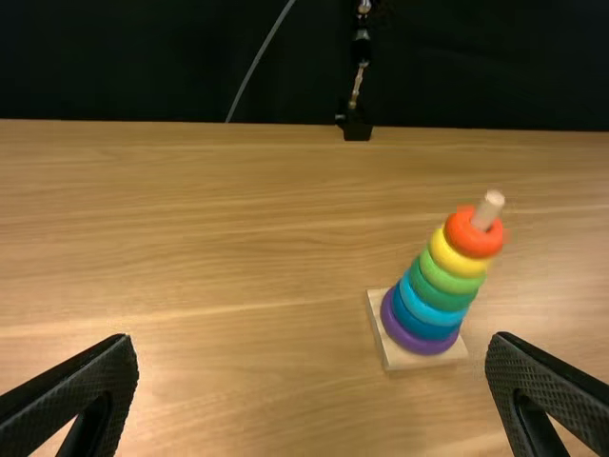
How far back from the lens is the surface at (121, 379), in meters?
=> In this image, the depth of the surface at (121, 379) is roughly 0.074 meters.
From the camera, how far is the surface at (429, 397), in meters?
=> From the lens, the surface at (429, 397) is about 0.341 meters away.
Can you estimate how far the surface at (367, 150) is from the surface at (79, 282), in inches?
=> The straight-line distance between the surface at (79, 282) and the surface at (367, 150) is 17.7 inches.
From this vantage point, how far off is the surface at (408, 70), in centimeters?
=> From the lens, the surface at (408, 70) is about 72.6 centimeters away.
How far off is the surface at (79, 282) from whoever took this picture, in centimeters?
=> Relative to the camera, the surface at (79, 282) sits at a depth of 36.7 centimeters.
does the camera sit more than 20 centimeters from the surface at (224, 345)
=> yes
